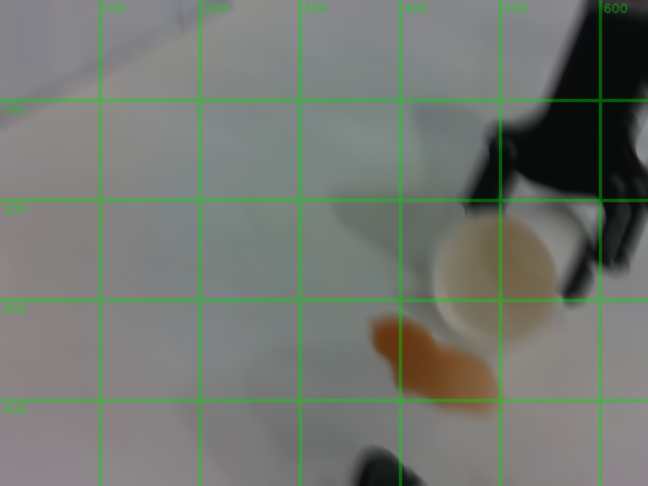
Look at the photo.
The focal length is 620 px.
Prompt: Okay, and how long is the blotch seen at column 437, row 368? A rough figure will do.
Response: about 7cm

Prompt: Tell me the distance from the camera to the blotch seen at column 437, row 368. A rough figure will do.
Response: about 33cm

